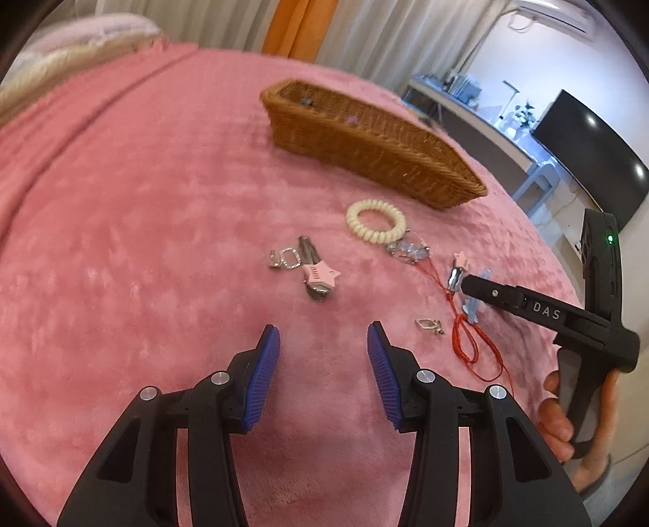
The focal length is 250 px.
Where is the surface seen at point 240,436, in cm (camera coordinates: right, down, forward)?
(-3.8, 7.5, 8.9)

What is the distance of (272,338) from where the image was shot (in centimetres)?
10.9

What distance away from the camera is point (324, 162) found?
26.3cm

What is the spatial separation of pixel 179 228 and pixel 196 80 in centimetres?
46.1

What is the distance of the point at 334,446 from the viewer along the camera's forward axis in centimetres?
9.9

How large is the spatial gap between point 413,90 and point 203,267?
2.414 m

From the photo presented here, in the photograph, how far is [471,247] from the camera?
0.270 m

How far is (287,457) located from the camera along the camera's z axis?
89mm

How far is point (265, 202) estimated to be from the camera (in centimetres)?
19.0

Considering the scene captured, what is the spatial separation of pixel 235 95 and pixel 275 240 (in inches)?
13.80

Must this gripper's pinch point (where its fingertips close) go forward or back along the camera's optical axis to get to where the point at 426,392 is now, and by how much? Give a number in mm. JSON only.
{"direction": "back", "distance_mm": 61}

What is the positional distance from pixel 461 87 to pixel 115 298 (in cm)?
251.6

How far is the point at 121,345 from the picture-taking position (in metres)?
0.090

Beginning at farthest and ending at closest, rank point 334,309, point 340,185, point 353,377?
point 340,185 → point 334,309 → point 353,377

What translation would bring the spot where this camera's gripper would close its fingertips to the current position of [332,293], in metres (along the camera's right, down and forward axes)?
(0.005, -0.019, 0.027)

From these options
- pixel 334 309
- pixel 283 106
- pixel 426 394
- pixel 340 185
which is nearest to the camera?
pixel 426 394

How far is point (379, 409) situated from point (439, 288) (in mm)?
122

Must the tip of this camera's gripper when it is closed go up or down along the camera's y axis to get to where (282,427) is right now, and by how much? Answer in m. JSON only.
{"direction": "down", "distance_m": 0.039}

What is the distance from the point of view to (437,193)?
0.268 m

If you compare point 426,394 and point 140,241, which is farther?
point 140,241

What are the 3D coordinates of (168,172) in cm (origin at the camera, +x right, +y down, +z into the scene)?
(-13.4, -8.3, 17.3)

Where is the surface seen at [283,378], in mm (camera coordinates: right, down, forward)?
(-20, 55, 115)

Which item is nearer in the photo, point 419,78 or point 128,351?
point 128,351

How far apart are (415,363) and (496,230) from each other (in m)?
0.384

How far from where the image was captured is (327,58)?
1.425m

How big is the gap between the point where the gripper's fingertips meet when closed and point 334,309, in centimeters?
2.4

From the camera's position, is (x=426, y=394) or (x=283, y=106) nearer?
(x=426, y=394)
